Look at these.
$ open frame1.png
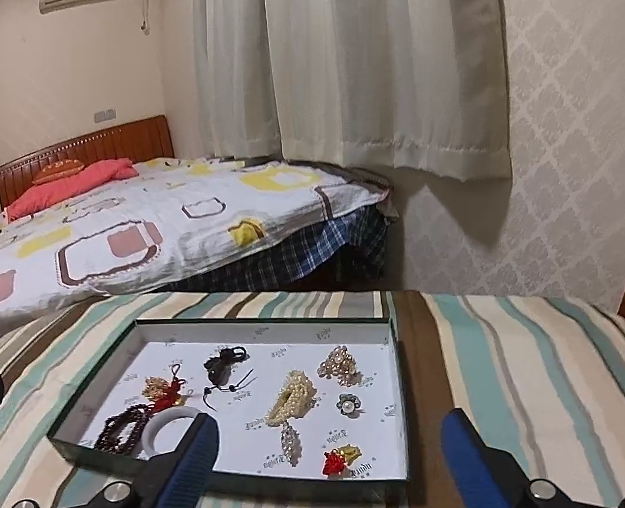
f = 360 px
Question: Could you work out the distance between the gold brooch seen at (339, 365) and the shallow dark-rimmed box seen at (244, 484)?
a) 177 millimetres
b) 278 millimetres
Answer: a) 177 millimetres

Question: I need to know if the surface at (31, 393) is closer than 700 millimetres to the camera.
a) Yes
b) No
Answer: a) Yes

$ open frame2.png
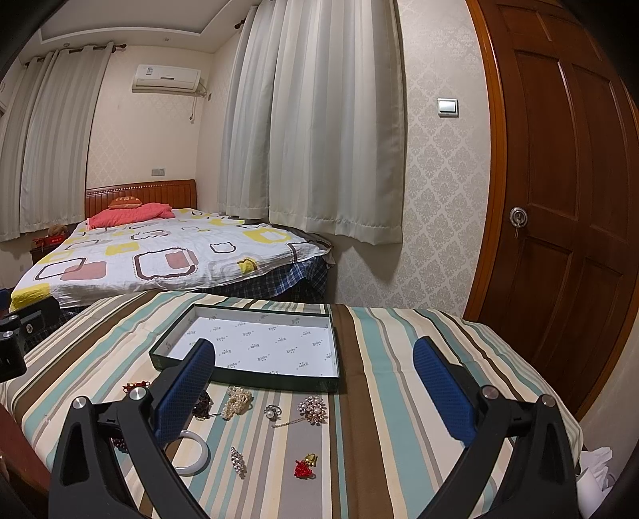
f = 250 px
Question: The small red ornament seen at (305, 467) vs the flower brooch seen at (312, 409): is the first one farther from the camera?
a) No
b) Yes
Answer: a) No

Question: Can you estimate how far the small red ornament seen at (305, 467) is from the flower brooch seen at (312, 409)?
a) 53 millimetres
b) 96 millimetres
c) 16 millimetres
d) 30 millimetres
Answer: b) 96 millimetres

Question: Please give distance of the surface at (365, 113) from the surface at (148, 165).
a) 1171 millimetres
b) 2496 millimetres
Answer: b) 2496 millimetres

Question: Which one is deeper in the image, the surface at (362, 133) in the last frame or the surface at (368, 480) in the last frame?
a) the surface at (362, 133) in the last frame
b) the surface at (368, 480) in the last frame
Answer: a) the surface at (362, 133) in the last frame

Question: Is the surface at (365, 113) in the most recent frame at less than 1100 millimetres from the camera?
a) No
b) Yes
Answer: b) Yes

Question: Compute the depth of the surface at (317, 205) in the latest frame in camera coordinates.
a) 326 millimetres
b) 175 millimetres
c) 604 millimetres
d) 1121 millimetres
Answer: d) 1121 millimetres

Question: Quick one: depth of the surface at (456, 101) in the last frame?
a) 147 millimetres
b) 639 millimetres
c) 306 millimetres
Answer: b) 639 millimetres

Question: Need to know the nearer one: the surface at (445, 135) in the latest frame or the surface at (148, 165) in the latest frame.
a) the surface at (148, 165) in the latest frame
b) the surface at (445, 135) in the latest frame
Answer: b) the surface at (445, 135) in the latest frame

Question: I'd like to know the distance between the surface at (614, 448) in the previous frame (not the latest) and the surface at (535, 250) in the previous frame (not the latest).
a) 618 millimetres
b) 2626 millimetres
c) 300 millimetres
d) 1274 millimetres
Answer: a) 618 millimetres

